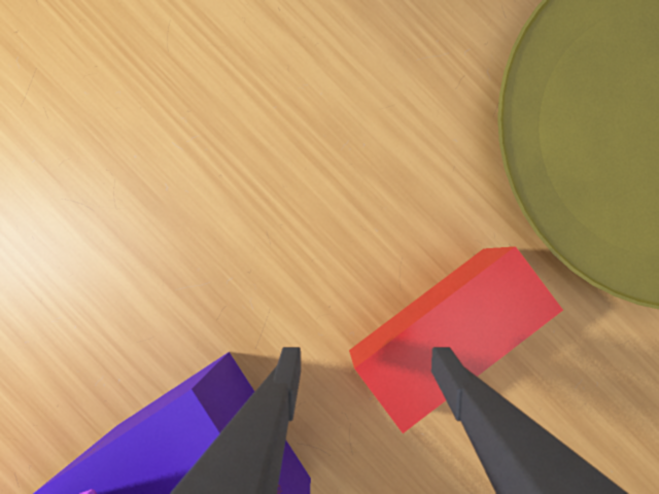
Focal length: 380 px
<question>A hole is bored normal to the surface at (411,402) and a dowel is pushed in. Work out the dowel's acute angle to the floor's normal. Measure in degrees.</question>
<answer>0°</answer>
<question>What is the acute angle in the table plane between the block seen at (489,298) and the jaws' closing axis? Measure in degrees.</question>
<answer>36°</answer>
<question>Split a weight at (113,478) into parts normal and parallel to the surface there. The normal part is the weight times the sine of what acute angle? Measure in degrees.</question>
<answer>90°</answer>
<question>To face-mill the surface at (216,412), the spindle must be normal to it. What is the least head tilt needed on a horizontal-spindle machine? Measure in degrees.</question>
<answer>0°</answer>
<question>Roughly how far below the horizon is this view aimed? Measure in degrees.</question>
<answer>88°</answer>
